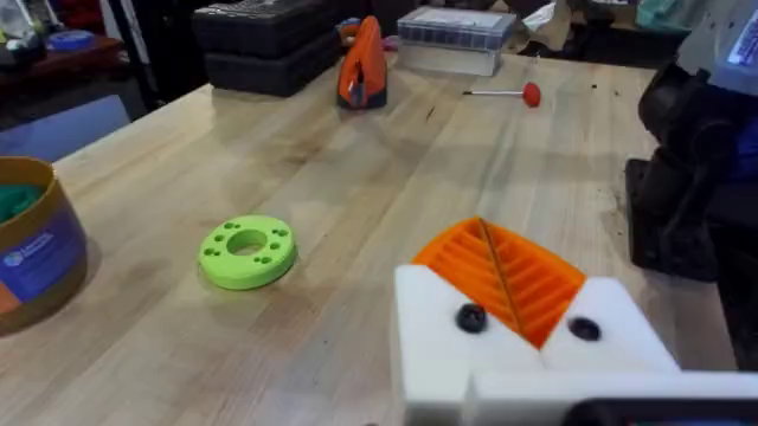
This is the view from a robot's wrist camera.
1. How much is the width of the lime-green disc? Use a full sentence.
The span of the lime-green disc from edge to edge is 85 millimeters.
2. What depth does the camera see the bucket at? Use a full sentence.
The distance from the camera to the bucket is 337 millimeters.
